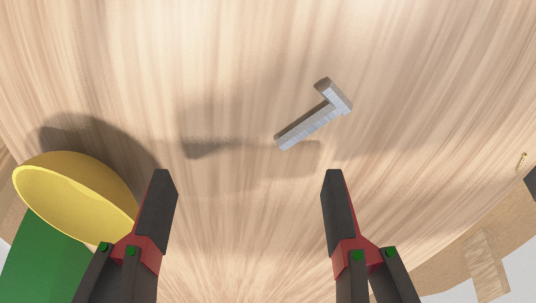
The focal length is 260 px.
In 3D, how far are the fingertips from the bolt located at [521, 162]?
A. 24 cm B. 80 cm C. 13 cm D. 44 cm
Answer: A. 24 cm
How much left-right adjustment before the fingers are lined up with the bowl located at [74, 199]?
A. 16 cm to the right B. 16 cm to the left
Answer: B. 16 cm to the left
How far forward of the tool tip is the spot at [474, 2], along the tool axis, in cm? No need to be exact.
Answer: 2 cm.
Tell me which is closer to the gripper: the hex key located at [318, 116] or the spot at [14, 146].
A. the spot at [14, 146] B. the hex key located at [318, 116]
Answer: B. the hex key located at [318, 116]
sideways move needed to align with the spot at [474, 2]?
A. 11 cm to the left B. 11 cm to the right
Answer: B. 11 cm to the right
